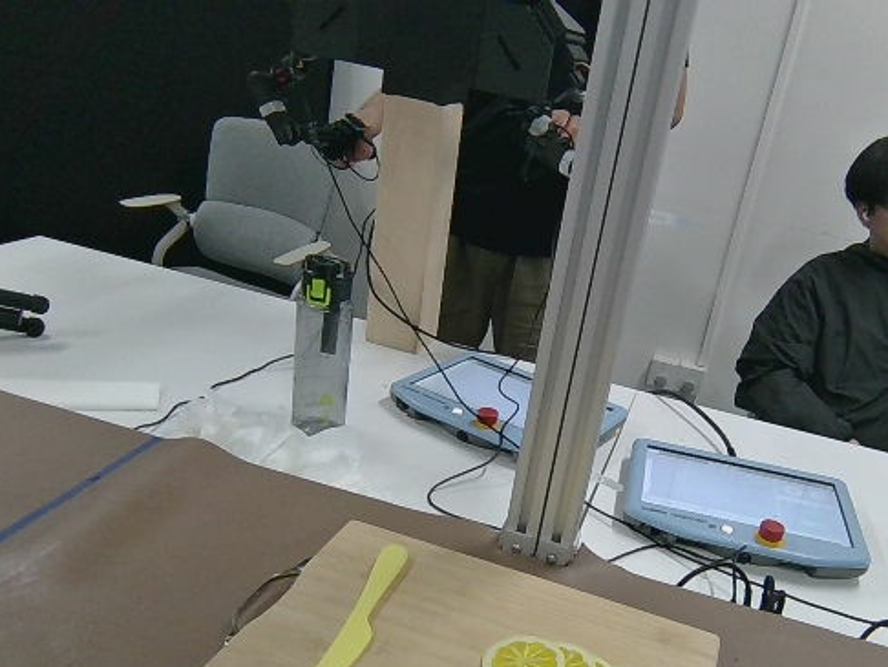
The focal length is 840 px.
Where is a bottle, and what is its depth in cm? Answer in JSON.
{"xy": [326, 287], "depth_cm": 100.1}
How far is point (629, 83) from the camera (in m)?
0.58
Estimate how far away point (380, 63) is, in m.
1.25
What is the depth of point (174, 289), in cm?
149.3
